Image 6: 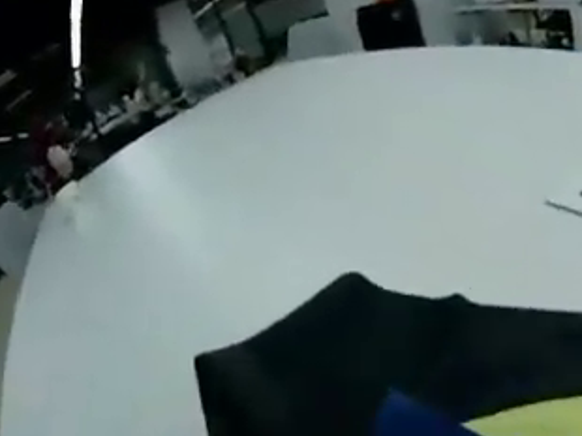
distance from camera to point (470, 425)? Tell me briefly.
16.1 cm, roughly.
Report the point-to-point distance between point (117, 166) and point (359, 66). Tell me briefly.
Best guess: 78.5 cm.
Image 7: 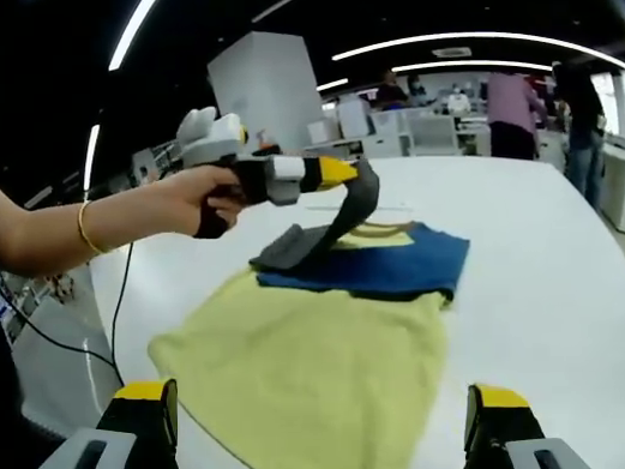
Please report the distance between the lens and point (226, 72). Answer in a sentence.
Point (226, 72) sits about 286.7 cm away.
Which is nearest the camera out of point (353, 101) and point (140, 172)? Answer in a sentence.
Point (353, 101) is in front.
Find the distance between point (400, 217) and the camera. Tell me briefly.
Somewhere near 48.7 cm.
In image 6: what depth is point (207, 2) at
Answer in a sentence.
Its depth is about 473.0 cm.
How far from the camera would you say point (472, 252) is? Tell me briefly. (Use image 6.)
Somewhere near 26.9 cm.
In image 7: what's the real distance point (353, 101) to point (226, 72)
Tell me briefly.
~188.6 cm
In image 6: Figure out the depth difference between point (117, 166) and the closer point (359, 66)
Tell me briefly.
Roughly 17.1 cm.
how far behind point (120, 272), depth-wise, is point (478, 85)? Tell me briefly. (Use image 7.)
Approximately 354.5 cm.
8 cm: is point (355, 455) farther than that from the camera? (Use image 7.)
yes
